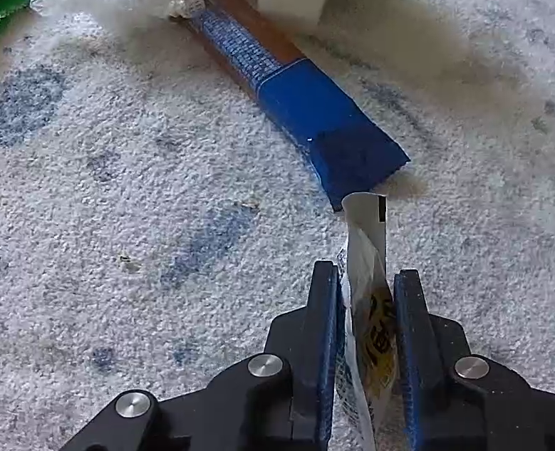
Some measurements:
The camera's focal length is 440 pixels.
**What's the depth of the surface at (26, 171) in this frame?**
I'd say 15.6 cm.

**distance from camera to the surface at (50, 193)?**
I'd say 15.4 cm.

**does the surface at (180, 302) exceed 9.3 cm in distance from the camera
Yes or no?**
yes

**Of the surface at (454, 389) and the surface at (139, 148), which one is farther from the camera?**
I think the surface at (139, 148).

